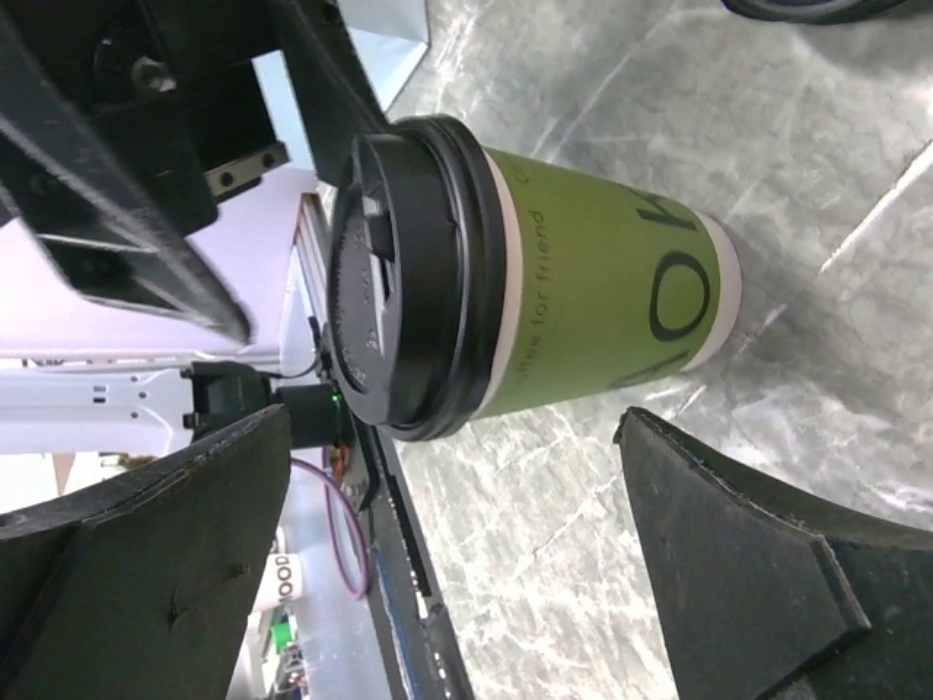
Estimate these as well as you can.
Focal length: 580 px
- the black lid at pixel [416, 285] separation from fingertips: 1.6 in
